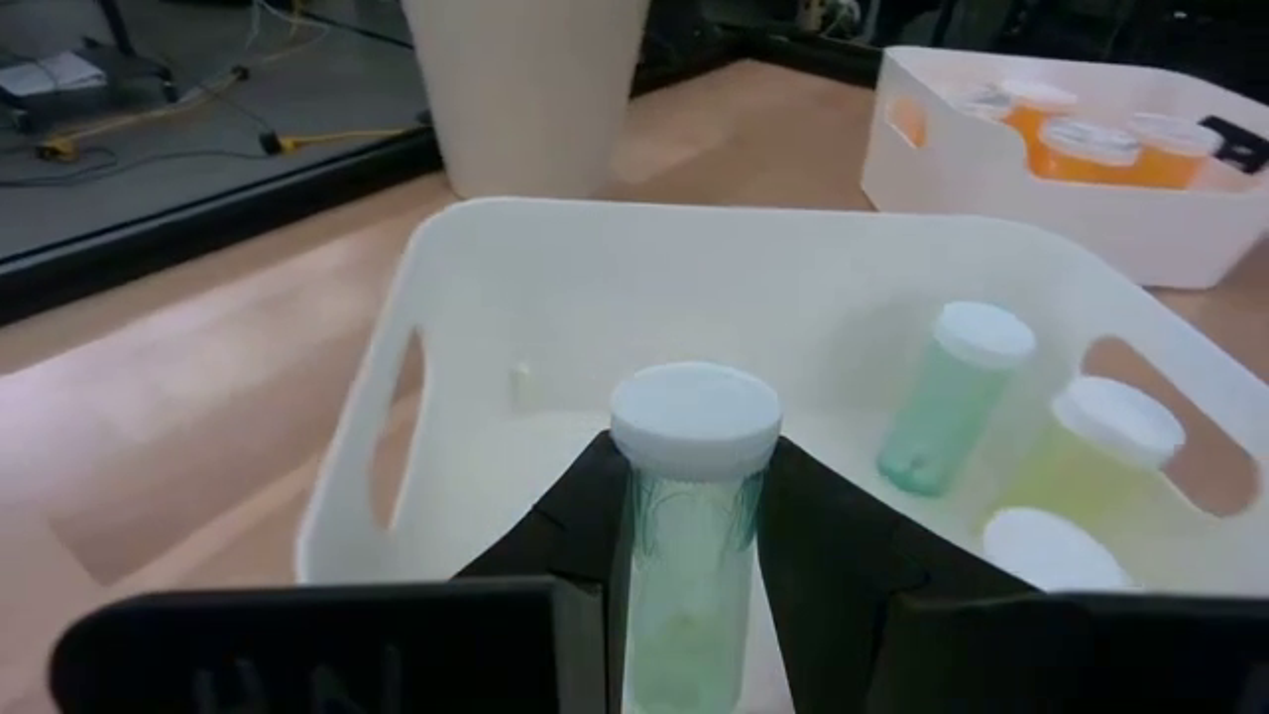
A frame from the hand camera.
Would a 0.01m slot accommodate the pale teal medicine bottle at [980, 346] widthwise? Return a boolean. False
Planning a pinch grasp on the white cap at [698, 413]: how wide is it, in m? 0.025m
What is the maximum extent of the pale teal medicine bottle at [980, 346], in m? 0.067m
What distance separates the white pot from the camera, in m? 0.294m
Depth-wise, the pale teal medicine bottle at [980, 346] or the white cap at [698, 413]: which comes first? The white cap
